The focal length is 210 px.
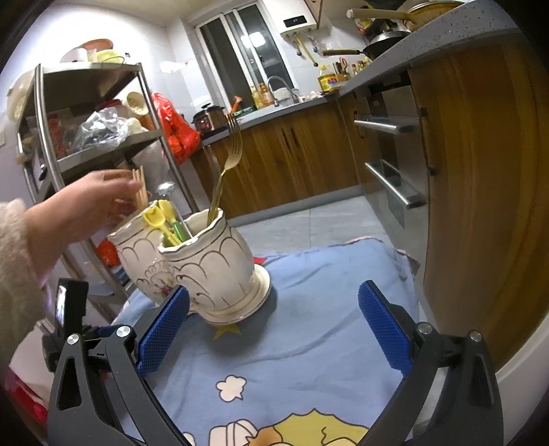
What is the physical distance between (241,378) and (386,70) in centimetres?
60.5

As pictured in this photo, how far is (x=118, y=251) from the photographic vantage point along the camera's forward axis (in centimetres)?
20.0

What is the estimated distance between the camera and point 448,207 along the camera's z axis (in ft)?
1.084

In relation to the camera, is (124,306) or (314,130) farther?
(314,130)

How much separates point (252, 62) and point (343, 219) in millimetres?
1786

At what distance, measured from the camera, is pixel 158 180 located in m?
1.011

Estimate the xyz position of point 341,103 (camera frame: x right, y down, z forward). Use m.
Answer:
(0.417, -0.773, 1.112)

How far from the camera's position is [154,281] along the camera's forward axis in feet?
0.680

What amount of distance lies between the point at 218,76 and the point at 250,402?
2450 mm

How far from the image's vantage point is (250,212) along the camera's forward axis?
1.734 metres

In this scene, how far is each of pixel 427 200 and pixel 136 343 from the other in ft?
1.917

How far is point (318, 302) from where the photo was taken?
0.213 meters

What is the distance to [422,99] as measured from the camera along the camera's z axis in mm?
287

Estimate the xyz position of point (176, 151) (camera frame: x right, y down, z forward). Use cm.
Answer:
(-66.0, -50.6, 123.9)

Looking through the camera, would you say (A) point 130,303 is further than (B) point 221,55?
No

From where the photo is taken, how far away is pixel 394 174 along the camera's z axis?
644 millimetres

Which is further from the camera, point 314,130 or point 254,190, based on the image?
point 254,190

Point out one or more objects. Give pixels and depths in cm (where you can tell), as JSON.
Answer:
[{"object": "fuzzy beige sleeve", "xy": [17, 269]}, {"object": "painted flower spray", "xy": [160, 277], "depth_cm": 20.5}, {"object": "blue cartoon-printed cloth", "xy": [308, 343], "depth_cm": 17.4}, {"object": "steel shelving rack", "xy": [102, 137]}, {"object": "gold metal fork", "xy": [225, 171]}]
